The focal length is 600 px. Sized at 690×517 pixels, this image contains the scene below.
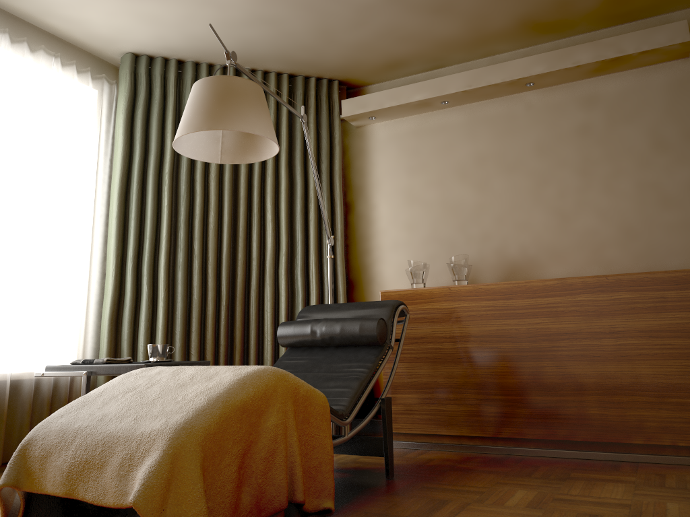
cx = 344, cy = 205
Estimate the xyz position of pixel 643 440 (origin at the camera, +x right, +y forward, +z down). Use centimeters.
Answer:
(142, 283, 112)

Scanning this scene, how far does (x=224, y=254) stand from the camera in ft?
12.5

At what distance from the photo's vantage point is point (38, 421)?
3164mm

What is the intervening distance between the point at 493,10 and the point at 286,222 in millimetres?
1852

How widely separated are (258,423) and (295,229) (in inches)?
88.7

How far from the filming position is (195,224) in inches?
149

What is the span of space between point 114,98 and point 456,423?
2.91 metres

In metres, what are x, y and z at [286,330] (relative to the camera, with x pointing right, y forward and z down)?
(-0.29, 2.99, 0.63)

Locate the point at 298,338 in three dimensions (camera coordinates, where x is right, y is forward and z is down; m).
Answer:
(-0.23, 2.94, 0.66)

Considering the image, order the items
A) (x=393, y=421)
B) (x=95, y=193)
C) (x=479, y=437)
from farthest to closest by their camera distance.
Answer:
(x=95, y=193)
(x=393, y=421)
(x=479, y=437)

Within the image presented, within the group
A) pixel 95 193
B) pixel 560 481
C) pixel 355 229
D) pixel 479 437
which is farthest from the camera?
pixel 355 229

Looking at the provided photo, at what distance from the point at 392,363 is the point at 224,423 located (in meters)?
1.93

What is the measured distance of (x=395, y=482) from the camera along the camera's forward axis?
2.54 m

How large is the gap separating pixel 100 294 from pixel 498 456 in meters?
2.46

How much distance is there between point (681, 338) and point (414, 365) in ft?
4.51

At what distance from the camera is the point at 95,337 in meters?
3.54

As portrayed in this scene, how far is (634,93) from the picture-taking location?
3579mm

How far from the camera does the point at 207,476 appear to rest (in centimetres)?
161

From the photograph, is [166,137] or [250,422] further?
[166,137]

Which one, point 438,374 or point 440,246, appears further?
point 440,246

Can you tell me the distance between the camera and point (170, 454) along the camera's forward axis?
5.00 ft

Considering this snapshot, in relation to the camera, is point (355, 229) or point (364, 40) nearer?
point (364, 40)

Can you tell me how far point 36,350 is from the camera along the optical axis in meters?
3.16
